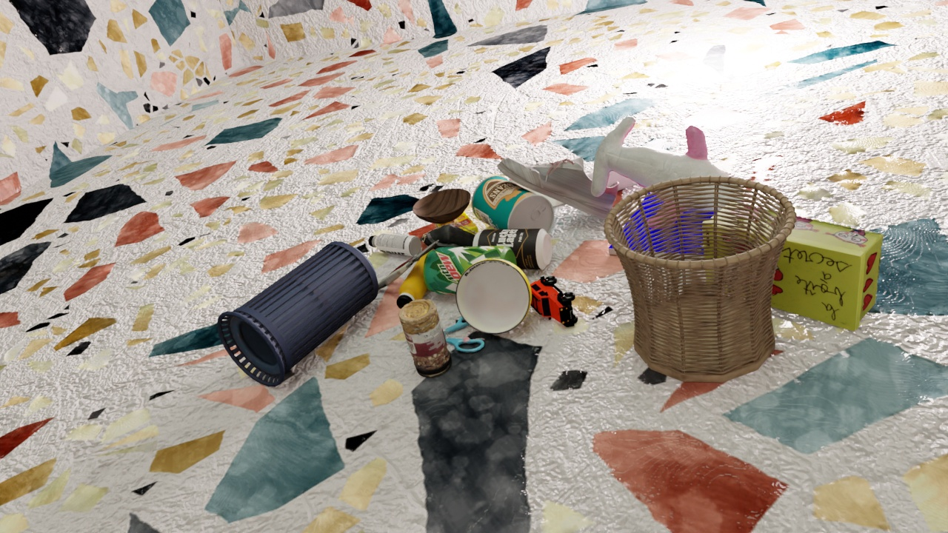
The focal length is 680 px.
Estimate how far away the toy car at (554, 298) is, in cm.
105.6
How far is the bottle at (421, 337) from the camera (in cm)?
99.9
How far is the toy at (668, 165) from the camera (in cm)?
120.9
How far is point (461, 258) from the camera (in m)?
1.12
